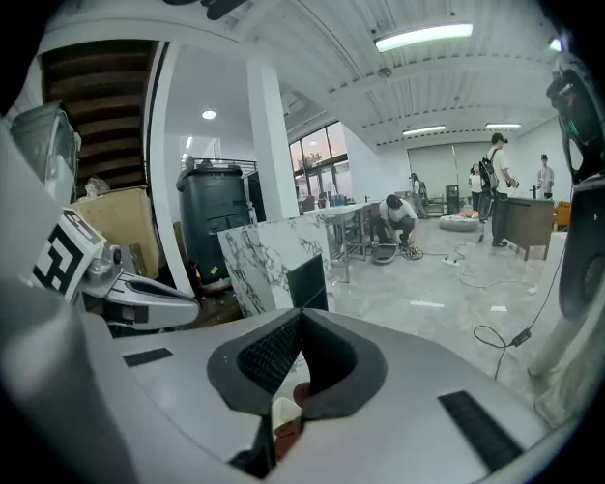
[request] Tell me the distance between the camera and the spot at pixel (x=316, y=120). In m, please. A rough figure will do.
[reply] 5.5 m.
[request] How far away does the spot at pixel (x=369, y=298) sit from the point where this was shot, in m? A rough figure will do.
[reply] 1.2 m.
[request] Along the viewing direction, how far away is the spot at pixel (x=284, y=188), in m? A rough figure will do.
[reply] 1.2 m.
[request] Work out how far the spot at pixel (x=369, y=298) is from the spot at pixel (x=324, y=277). In m, please. A rough figure will do.
[reply] 0.7 m.
[request] What's the camera's distance to the spot at pixel (x=254, y=185), in m? A rough figure will do.
[reply] 1.5 m.
[request] Of the spot at pixel (x=401, y=135) and the spot at pixel (x=324, y=277), which lies nearer to the camera?
[reply] The spot at pixel (x=324, y=277).
[request] What depth does the camera see the spot at pixel (x=298, y=181) at, in m? A rough figure will do.
[reply] 7.5 m.
